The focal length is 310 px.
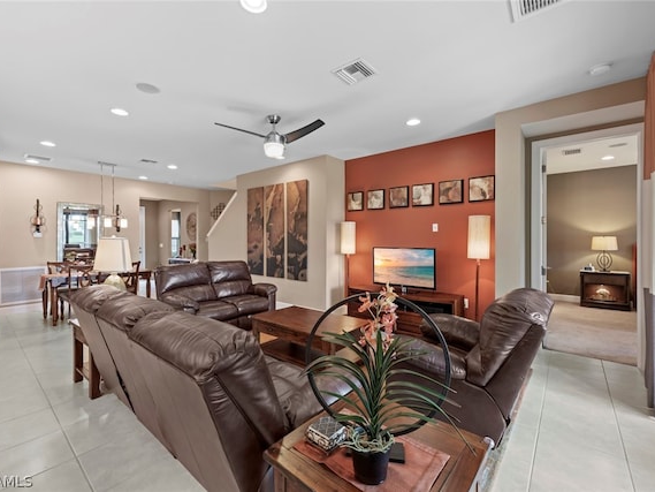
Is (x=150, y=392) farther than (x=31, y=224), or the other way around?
(x=31, y=224)

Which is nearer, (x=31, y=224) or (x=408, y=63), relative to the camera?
(x=408, y=63)

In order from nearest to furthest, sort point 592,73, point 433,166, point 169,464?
point 169,464 < point 592,73 < point 433,166

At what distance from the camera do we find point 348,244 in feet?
17.2

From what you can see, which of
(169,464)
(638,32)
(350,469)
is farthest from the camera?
(638,32)

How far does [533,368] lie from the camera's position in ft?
10.4

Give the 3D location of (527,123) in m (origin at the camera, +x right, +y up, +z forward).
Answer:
(2.12, 1.30, 3.36)

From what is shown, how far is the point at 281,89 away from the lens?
2929 mm

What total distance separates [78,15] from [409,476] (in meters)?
3.03

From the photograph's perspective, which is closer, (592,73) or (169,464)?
(169,464)

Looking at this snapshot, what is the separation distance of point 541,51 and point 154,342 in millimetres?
3187

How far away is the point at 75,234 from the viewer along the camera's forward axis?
6.52 meters

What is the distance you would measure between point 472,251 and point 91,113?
190 inches

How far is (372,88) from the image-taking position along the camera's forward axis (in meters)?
2.95

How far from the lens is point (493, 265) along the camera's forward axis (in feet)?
13.5

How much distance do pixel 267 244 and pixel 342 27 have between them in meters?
4.55

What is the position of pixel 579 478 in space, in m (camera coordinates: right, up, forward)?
(1.38, -1.28, 1.75)

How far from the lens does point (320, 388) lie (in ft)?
4.94

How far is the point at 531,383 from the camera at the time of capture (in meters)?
2.88

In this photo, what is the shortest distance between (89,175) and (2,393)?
18.5ft

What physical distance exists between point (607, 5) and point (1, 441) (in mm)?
4728

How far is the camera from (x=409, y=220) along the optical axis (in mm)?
4904

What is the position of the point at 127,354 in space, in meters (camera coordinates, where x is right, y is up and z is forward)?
(-1.00, -0.54, 1.52)
